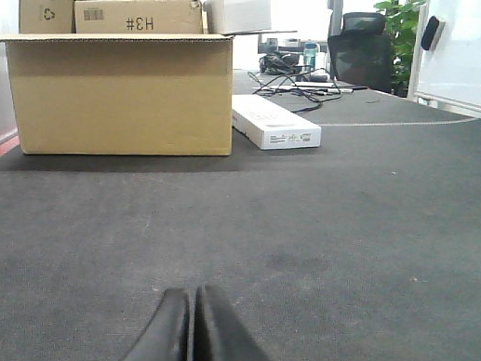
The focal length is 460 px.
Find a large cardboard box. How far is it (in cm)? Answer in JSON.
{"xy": [94, 93], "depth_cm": 92.6}
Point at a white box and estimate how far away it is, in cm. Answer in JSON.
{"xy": [228, 16], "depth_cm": 81.9}
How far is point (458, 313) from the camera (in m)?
0.432
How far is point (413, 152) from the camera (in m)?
1.005
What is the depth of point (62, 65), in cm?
90.1
